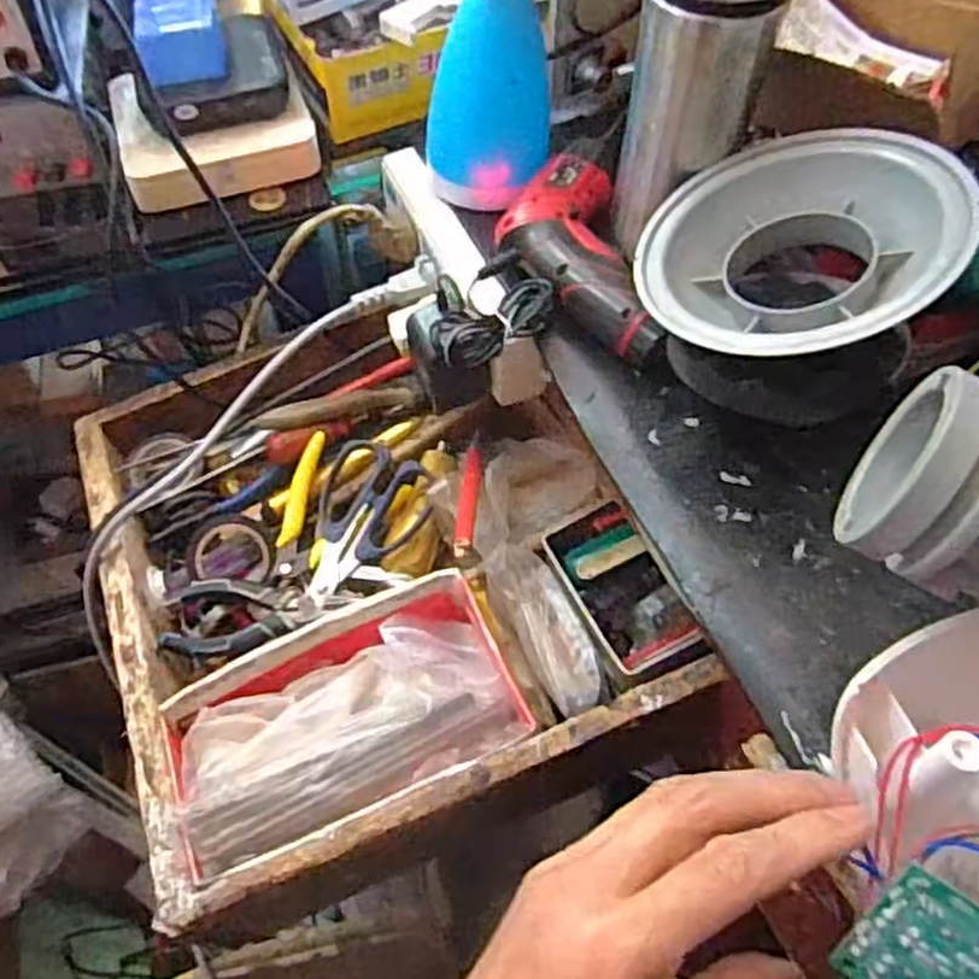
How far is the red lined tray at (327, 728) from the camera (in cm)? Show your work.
Opposite edges: (179, 807), (506, 658)
Real size ≈ 22.2 cm
Size in pixels = √((506 − 179)² + (807 − 658)²) = 359 px
Focal length ≈ 860 px
Depth = focal length × real size ÷ size in pixels = 860 × 22.2 ÷ 359 = 53.2 cm
